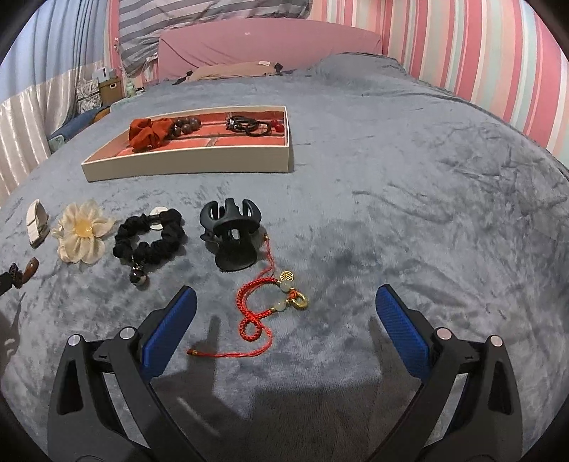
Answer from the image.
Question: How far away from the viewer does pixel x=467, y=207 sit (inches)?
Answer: 8.6 in

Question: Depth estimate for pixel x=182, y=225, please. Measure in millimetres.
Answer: 186 mm

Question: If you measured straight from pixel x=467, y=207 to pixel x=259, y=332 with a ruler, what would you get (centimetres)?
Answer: 29.2 cm

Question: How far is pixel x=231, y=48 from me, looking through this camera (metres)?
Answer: 1.344 m

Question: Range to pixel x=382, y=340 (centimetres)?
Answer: 12.2 cm

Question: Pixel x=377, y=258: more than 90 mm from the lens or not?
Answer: yes

